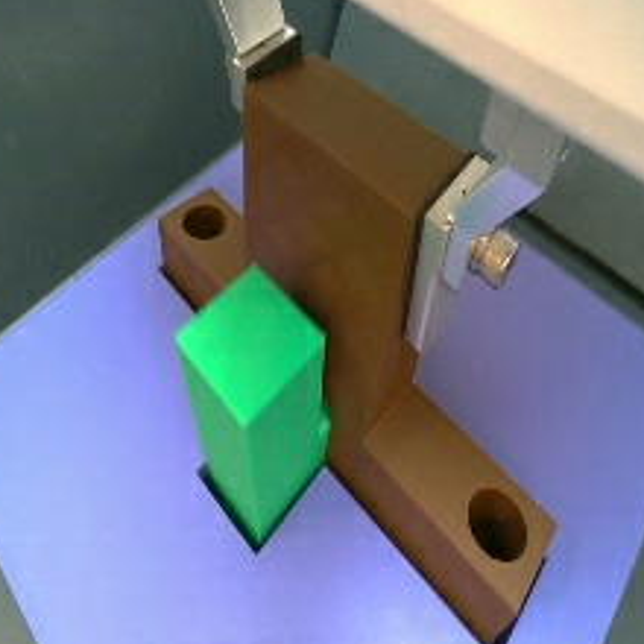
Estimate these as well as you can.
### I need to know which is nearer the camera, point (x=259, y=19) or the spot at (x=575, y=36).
spot at (x=575, y=36)

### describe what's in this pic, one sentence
A gripper's metal fingers are on either side of a brown block with a holed foot at each end, next to a green square peg standing in a square hole in a bluish-purple surface.

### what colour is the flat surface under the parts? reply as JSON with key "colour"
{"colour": "bluish purple"}

